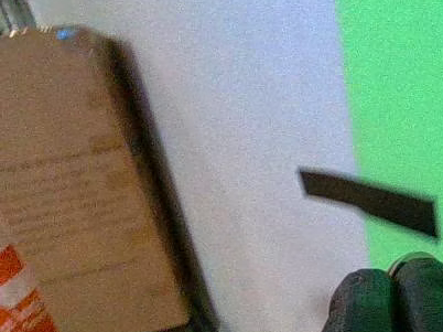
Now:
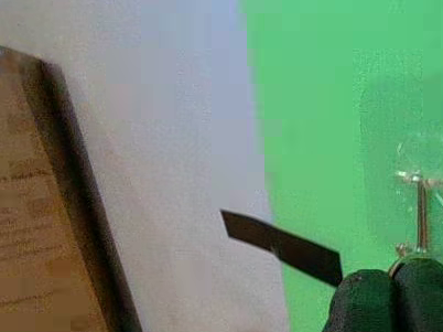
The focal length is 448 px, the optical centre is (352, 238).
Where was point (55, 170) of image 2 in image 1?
[129, 144]
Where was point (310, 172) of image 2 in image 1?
[403, 115]
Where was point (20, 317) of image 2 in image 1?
[103, 283]
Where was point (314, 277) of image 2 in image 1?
[404, 229]
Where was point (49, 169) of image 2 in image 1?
[123, 143]
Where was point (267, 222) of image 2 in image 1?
[349, 176]
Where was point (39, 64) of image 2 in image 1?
[111, 42]
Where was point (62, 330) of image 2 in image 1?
[140, 296]
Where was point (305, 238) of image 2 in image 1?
[394, 189]
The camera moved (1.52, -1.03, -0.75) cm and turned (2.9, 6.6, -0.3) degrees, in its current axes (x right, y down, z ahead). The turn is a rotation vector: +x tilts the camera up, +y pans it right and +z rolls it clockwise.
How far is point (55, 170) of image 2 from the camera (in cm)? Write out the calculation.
In image 1: (129, 144)
Lens distortion: small
Without the rotation = (129, 144) rotated by (-2.9, -6.6, 0.3) degrees = (63, 161)
Disparity in y = 161 - 170 = -9 px, too small to triangulate
Depth by eye: about 51.8 cm
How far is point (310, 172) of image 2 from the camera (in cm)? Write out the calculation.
In image 1: (403, 115)
Lens distortion: small
Without the rotation = (403, 115) rotated by (-2.9, -6.6, 0.3) degrees = (351, 140)
Disparity in x = 351 - 310 = 41 px
Pixels from centre = 351 - 352 = -1 px
Depth = (focal length * move right - pixels from centre * move ahead) / disparity = (448 * 1.52 - (-1) * (-0.75)) / 41 = (680.96 - 0.75) / 41 = 680.21 / 41 = 16.6 cm
